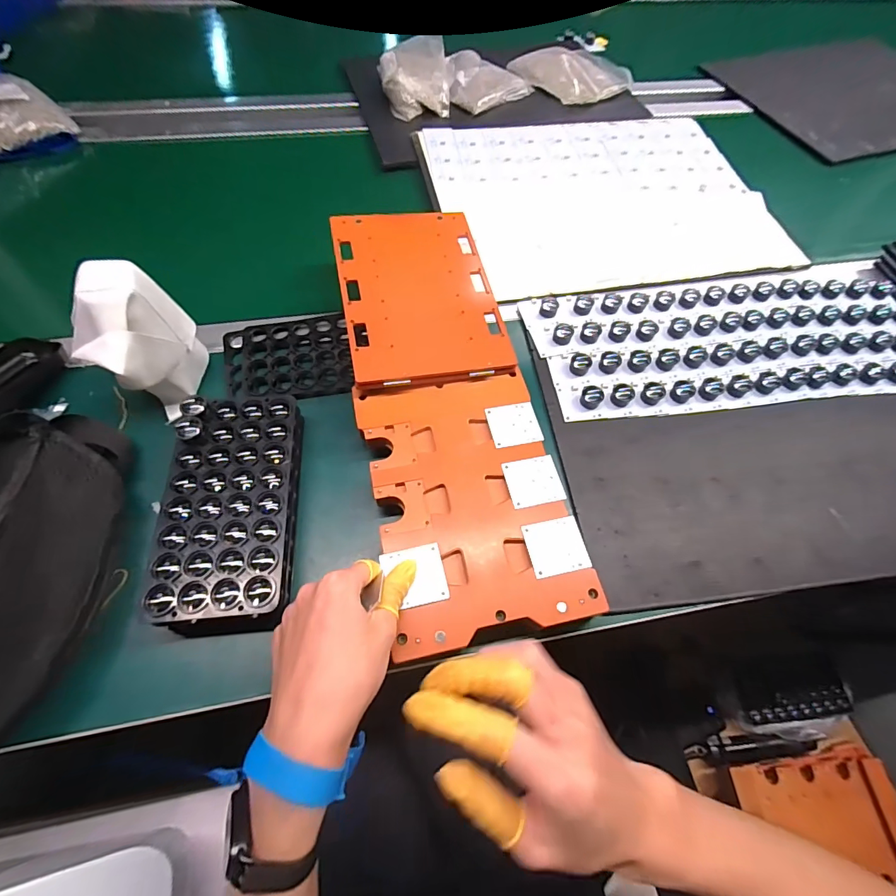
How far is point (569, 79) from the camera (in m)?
0.765
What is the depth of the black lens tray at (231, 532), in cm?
37.6
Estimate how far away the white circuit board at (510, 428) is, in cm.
41.6
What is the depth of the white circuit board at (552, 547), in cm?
35.9
